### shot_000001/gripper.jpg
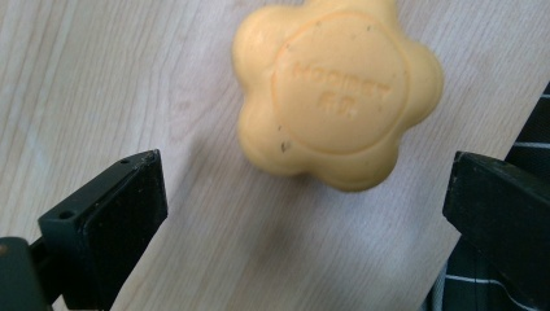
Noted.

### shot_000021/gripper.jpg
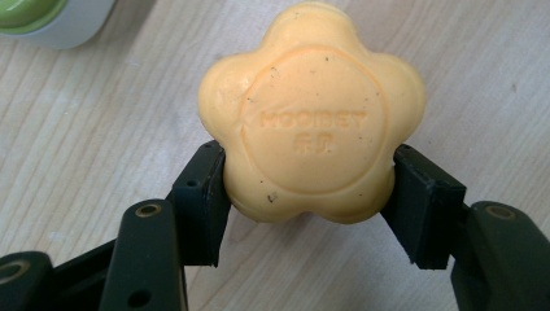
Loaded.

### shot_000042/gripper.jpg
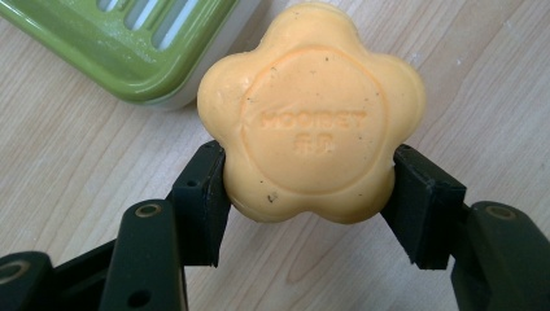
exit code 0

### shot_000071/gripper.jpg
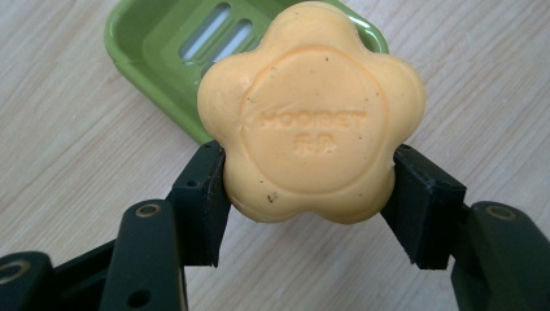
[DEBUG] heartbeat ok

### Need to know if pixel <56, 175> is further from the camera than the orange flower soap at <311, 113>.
Yes.

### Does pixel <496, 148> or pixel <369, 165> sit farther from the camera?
I'd go with pixel <496, 148>.

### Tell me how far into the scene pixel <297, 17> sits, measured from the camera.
6.4 cm or so.

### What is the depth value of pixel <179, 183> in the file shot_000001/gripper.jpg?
About 11.3 cm from the camera.

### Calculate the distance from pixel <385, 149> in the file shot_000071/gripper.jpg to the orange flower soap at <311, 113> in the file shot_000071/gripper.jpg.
approx 2.0 cm

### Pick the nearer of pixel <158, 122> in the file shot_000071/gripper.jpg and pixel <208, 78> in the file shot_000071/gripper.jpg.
Pixel <208, 78> in the file shot_000071/gripper.jpg is the nearer one.

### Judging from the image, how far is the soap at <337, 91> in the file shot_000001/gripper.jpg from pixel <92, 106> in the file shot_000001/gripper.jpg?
approx 9.3 cm

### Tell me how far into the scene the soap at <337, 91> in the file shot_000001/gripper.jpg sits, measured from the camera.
Roughly 7.4 cm from the viewpoint.

